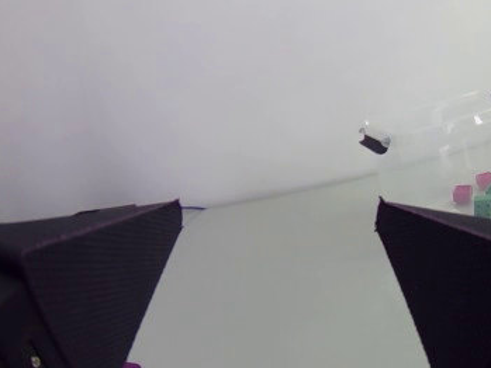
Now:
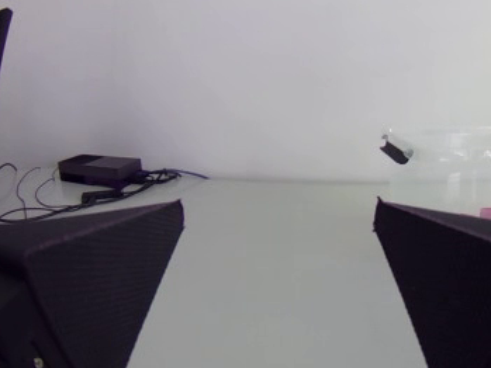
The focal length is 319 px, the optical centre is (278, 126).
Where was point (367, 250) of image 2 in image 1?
[373, 244]
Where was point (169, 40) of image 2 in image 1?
[135, 82]
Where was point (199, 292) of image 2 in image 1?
[216, 323]
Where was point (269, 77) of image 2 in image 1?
[240, 97]
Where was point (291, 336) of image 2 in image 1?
[314, 346]
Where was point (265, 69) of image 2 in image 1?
[234, 90]
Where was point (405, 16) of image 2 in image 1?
[359, 5]
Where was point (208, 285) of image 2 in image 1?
[224, 314]
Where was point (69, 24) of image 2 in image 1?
[37, 88]
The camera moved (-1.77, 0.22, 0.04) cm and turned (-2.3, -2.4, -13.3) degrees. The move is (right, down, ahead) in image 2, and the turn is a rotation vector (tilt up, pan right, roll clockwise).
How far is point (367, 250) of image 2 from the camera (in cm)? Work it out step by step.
Match in image 1: (373, 244)
Lens distortion: too large to triangulate
Depth by eye ≈ 45.8 cm
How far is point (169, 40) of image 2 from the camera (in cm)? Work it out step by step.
Match in image 1: (135, 82)
Lens distortion: too large to triangulate
Depth by eye ≈ 82.3 cm
